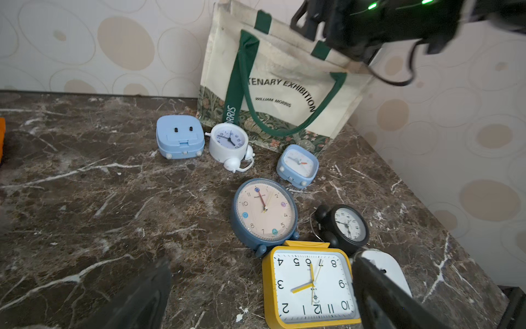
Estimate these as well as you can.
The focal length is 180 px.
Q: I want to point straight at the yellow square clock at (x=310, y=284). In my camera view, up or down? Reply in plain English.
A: Down in the wrist-cam view.
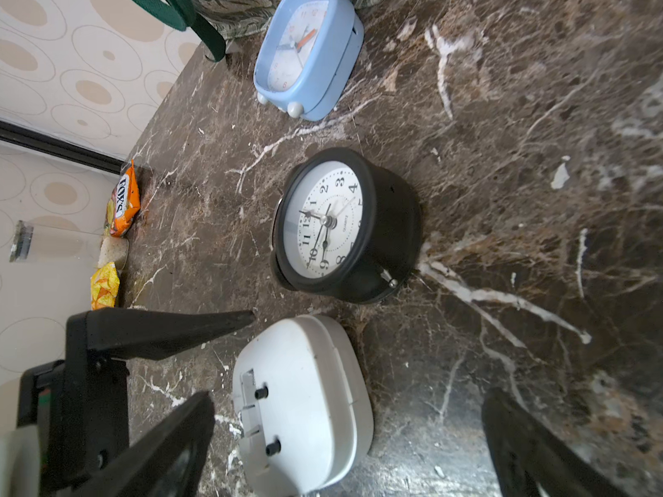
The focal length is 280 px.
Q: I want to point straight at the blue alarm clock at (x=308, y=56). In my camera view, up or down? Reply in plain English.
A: Up in the wrist-cam view.
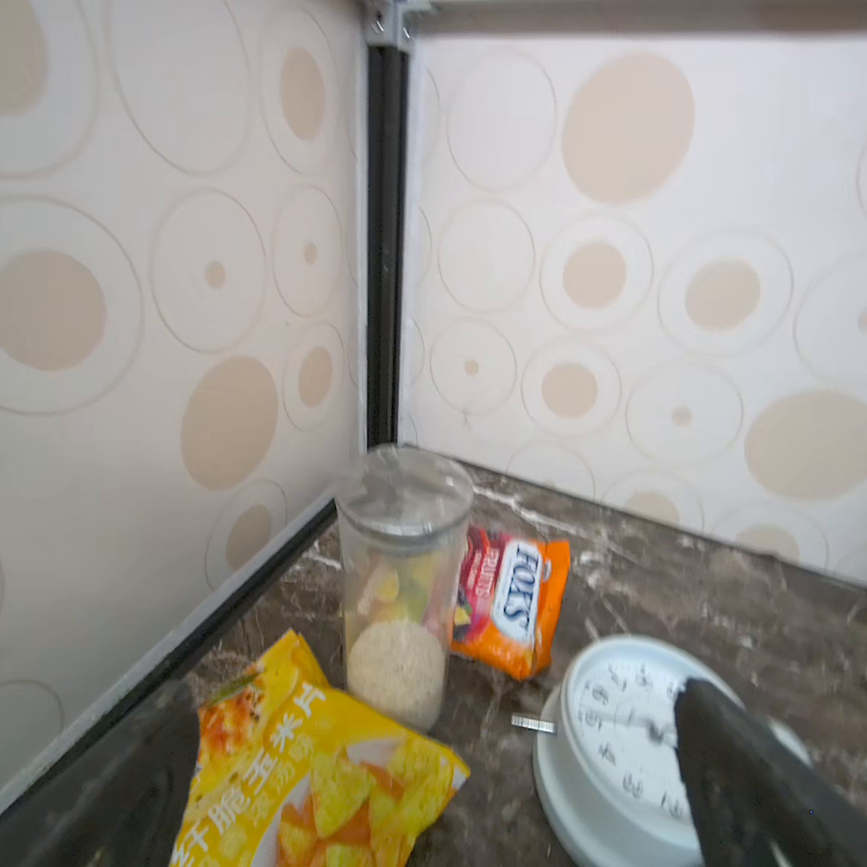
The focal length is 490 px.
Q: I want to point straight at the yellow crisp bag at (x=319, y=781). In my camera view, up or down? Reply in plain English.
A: Down in the wrist-cam view.
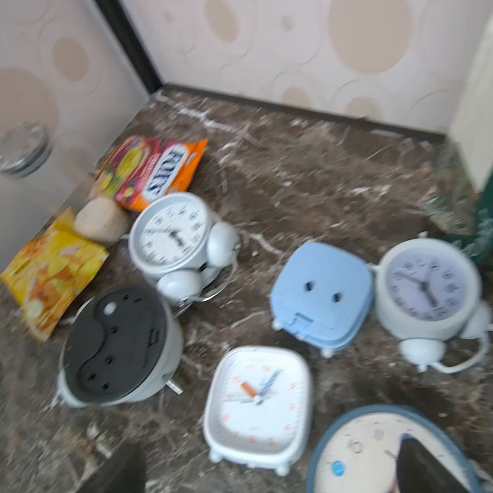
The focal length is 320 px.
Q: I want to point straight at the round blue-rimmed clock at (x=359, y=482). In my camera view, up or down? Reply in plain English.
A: Down in the wrist-cam view.
